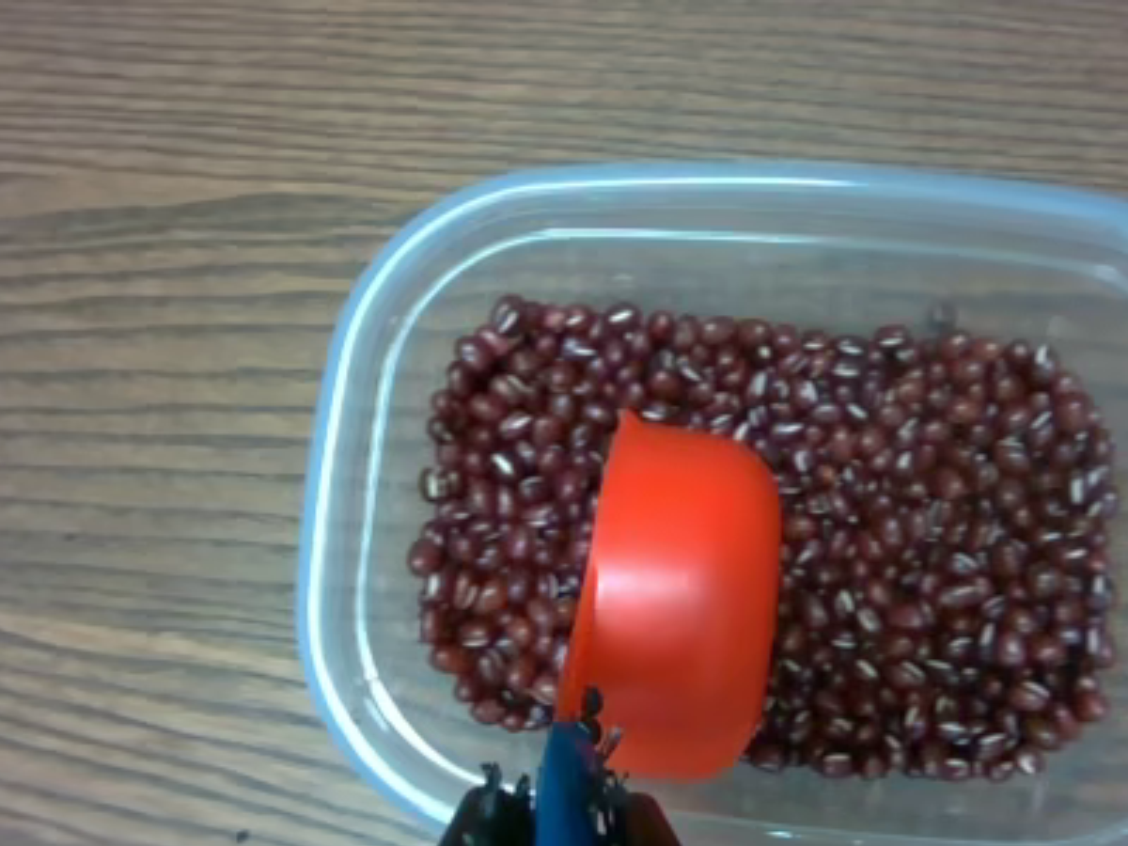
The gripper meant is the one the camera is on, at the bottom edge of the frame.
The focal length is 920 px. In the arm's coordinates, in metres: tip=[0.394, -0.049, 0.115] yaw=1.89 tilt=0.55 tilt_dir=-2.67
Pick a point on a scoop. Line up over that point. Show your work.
Scoop: pixel (669, 650)
Spot straight below the gripper: (588, 839)
Error right in the image ≈ 0.007 m
Error up in the image ≈ 0.019 m
Image right, in the arm's axes = (cos(yaw), sin(yaw)) = (cos(1.89), sin(1.89)) = (-0.314, 0.949)
Image up, in the arm's axes = (-sin(yaw), cos(yaw)) = (-0.949, -0.314)
Move = error right × image right + error up × image up = 0.007 × (-0.314, 0.949) + 0.019 × (-0.949, -0.314) = (-0.020, 0.001) m
New position = tip + move = (0.394, -0.049) + (-0.020, 0.001) = (0.374, -0.048) m
Length of the move = √((-0.020)² + 0.001²) = 0.02002 m
Lined up before moving (within 0.02 m)? 0.02002 ≥ 0.02, so no
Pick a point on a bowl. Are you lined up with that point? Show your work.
Bowl: pixel (807, 243)
Spot straight below the gripper: (588, 839)
Error right in the image ≈ 0.031 m
Error up in the image ≈ 0.087 m
Image right, in the arm's axes = (cos(yaw), sin(yaw)) = (cos(1.89), sin(1.89)) = (-0.314, 0.949)
Image up, in the arm's axes = (-sin(yaw), cos(yaw)) = (-0.949, -0.314)
Move = error right × image right + error up × image up = 0.031 × (-0.314, 0.949) + 0.087 × (-0.949, -0.314) = (-0.092, 0.002) m
New position = tip + move = (0.394, -0.049) + (-0.092, 0.002) = (0.302, -0.047) m
Length of the move = √((-0.092)² + 0.002²) = 0.092 m
Lined up (within 0.02 m)? 0.092 ≥ 0.02, so no
